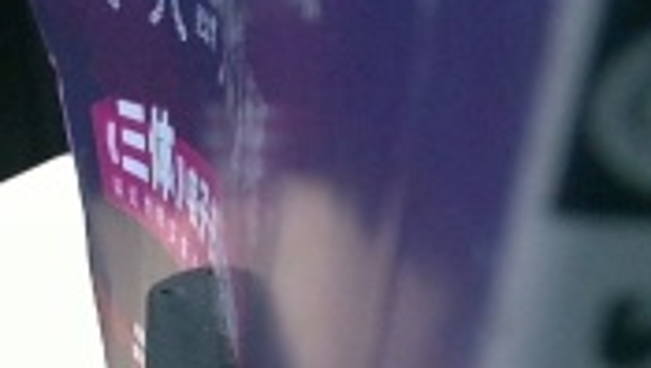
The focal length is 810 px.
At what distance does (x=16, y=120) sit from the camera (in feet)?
4.922

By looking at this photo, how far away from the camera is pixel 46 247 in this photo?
0.520m

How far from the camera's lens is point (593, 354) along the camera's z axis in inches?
1.54

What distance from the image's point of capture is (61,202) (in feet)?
1.915

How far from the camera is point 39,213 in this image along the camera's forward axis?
0.566 meters

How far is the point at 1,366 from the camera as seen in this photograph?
0.400m

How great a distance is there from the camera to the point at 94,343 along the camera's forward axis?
423 mm

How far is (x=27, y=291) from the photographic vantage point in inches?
18.40

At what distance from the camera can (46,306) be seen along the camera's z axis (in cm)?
45.4
